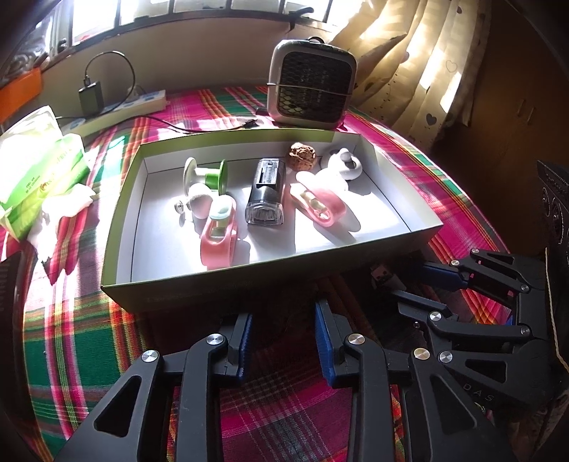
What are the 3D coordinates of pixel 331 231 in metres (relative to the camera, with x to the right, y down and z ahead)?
(0.037, -0.008, 0.169)

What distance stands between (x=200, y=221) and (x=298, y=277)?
84mm

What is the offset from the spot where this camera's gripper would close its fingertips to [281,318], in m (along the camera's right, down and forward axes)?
(-0.001, 0.011, -0.006)

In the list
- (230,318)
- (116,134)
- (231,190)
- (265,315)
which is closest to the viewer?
(230,318)

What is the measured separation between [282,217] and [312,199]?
0.030 meters

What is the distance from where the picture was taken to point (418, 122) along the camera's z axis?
2.165 ft

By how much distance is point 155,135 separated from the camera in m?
0.232

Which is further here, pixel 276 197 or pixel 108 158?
pixel 108 158

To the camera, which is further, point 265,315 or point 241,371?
point 265,315

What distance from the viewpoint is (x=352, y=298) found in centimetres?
13.9

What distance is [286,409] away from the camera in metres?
0.092

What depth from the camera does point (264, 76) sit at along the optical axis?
465 millimetres

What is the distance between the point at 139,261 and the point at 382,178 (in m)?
0.235

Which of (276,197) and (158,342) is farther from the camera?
(276,197)

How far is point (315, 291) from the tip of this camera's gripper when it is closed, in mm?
22

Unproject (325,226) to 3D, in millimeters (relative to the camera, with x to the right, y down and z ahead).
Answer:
(32, -12, 168)

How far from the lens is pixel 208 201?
14.3 cm

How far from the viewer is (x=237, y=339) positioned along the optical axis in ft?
0.260

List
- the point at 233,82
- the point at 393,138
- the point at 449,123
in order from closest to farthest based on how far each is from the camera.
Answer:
1. the point at 393,138
2. the point at 233,82
3. the point at 449,123

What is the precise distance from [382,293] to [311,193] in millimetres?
90

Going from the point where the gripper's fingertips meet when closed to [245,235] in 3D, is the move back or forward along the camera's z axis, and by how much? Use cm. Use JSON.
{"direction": "forward", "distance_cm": 2.4}

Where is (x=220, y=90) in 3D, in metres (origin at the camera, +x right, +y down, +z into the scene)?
(-0.142, -0.338, 0.391)

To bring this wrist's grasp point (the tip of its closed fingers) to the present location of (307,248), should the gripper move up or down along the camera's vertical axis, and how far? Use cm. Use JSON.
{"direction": "up", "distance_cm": 3.0}

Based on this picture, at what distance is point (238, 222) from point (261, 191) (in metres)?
0.029

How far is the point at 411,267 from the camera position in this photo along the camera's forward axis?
15.0cm

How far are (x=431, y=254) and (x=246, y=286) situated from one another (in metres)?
0.174

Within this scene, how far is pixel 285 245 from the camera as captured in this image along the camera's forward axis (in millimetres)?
155
